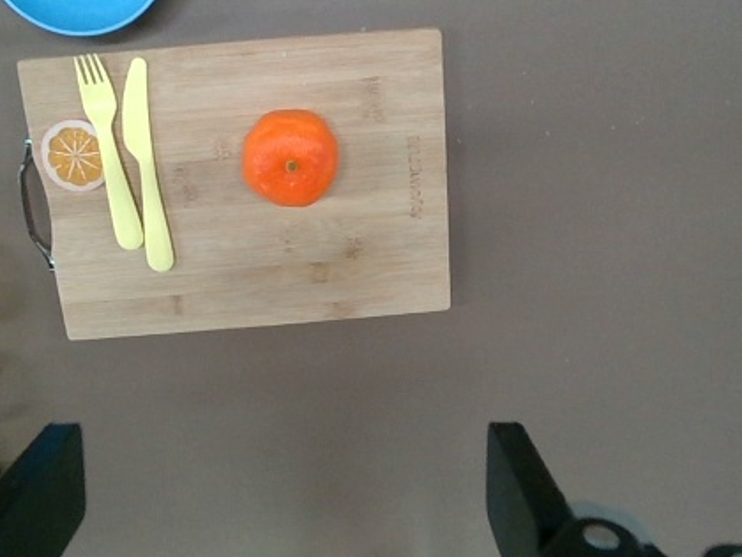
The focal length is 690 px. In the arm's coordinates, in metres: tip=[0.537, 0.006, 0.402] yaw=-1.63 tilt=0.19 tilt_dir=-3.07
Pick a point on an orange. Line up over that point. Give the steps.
Orange: pixel (292, 152)
Where the gripper would land: (303, 136)
Error right in the image ≈ -0.008 m
Error up in the image ≈ -0.012 m
Image right, in the arm's axes = (cos(yaw), sin(yaw)) = (cos(-1.63), sin(-1.63)) = (-0.059, -0.998)
Image up, in the arm's axes = (-sin(yaw), cos(yaw)) = (0.998, -0.059)
Move = error right × image right + error up × image up = -0.008 × (-0.059, -0.998) + (-0.012) × (0.998, -0.059) = (-0.012, 0.009) m
Goal = tip + move = (0.537, 0.006) + (-0.012, 0.009) = (0.525, 0.015) m
Distance to move = √((-0.012)² + 0.009²) = 0.015 m
Lined up before the move (within 0.02 m)? 0.015 < 0.02, so yes
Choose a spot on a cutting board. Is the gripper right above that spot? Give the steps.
Cutting board: pixel (363, 251)
Where the gripper would land: (303, 136)
Error right in the image ≈ 0.046 m
Error up in the image ≈ -0.111 m
Image right, in the arm's axes = (cos(yaw), sin(yaw)) = (cos(-1.63), sin(-1.63)) = (-0.059, -0.998)
Image up, in the arm's axes = (-sin(yaw), cos(yaw)) = (0.998, -0.059)
Move = error right × image right + error up × image up = 0.046 × (-0.059, -0.998) + (-0.111) × (0.998, -0.059) = (-0.113, -0.039) m
Goal = tip + move = (0.537, 0.006) + (-0.113, -0.039) = (0.424, -0.033) m
Distance to move = √((-0.113)² + (-0.039)²) = 0.120 m
Lined up (within 0.02 m)? 0.120 ≥ 0.02, so no
